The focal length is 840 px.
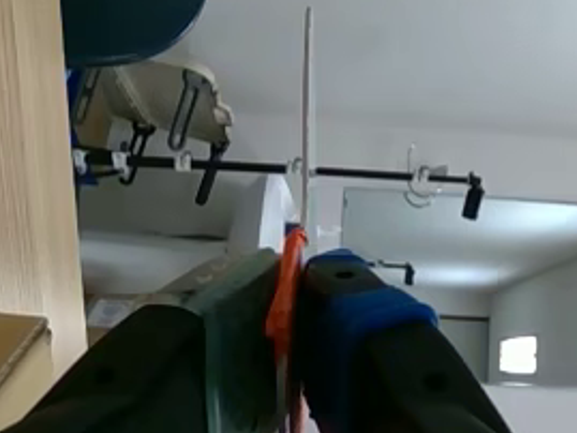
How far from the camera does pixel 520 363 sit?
2769 mm

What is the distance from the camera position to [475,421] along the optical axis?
8.1 centimetres

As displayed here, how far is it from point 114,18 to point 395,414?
1.702 feet

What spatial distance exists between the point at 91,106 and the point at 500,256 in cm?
141.0

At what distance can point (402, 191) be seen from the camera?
8.412ft

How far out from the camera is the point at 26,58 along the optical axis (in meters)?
0.472

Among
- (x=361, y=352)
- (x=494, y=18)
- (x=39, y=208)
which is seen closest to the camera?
(x=361, y=352)

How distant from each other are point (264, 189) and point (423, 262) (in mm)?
827

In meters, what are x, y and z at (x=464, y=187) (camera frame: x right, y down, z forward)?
(0.422, -0.069, 1.989)

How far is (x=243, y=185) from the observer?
8.448ft

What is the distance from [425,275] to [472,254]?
0.591ft

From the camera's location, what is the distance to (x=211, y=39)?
2.137 m

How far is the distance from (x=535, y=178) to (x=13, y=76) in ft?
7.487

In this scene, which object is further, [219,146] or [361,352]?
[219,146]

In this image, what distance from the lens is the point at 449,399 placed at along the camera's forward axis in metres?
0.088

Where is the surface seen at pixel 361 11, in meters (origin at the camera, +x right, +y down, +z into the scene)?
(0.168, -0.462, 1.915)

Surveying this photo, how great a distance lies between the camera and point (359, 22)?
6.441ft

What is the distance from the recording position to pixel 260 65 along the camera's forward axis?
225.6 cm

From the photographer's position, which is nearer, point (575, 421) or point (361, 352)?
point (361, 352)

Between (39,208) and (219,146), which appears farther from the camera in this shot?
(219,146)

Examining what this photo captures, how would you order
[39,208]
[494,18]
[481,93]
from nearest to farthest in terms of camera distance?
[39,208]
[494,18]
[481,93]

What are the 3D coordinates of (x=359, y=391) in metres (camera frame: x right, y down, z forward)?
(0.009, 0.021, 0.101)

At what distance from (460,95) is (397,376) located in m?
2.300
